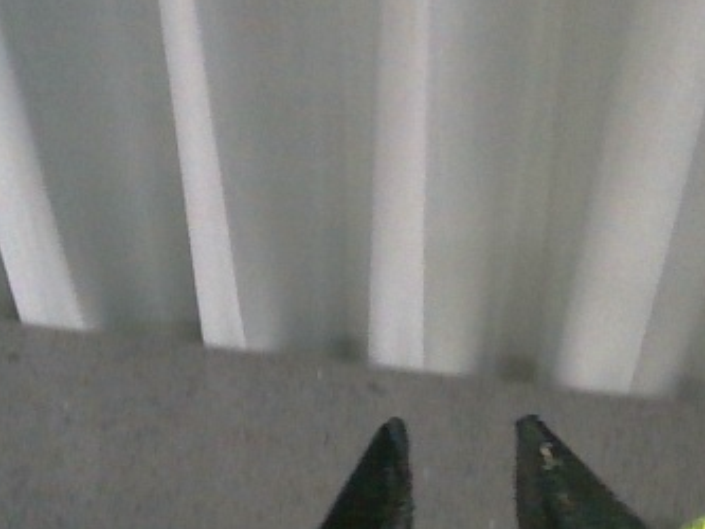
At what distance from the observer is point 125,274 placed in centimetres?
64.9

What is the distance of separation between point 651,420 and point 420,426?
0.179m

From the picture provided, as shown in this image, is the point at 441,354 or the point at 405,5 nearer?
the point at 405,5

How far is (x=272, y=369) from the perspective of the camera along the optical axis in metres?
0.679

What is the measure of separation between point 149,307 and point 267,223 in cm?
13.8

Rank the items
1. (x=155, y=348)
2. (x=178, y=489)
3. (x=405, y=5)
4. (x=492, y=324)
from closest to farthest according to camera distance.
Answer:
(x=405, y=5), (x=178, y=489), (x=492, y=324), (x=155, y=348)

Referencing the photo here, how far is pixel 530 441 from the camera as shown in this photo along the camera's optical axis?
0.318 ft

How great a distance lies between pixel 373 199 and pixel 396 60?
98 mm

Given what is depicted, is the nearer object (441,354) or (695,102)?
(695,102)

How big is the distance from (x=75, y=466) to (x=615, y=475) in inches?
14.80

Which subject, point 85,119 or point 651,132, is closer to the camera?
point 651,132

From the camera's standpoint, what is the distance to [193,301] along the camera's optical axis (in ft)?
2.155

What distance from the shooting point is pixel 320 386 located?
0.663m

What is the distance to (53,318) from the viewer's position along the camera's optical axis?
0.677 m

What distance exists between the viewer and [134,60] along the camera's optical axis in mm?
541

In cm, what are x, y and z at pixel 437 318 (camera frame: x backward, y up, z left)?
(-62.4, -4.0, -6.3)

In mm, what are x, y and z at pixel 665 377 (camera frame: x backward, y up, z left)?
(-630, -85, -236)

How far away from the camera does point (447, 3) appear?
49.7 cm

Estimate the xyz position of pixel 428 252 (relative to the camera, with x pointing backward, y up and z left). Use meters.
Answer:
(-0.594, 0.008, -0.054)

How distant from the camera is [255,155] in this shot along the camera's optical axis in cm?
57.0

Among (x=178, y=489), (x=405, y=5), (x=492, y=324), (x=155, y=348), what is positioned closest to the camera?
(x=405, y=5)

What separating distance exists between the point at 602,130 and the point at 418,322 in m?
0.193

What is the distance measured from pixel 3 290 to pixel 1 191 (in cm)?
13.1
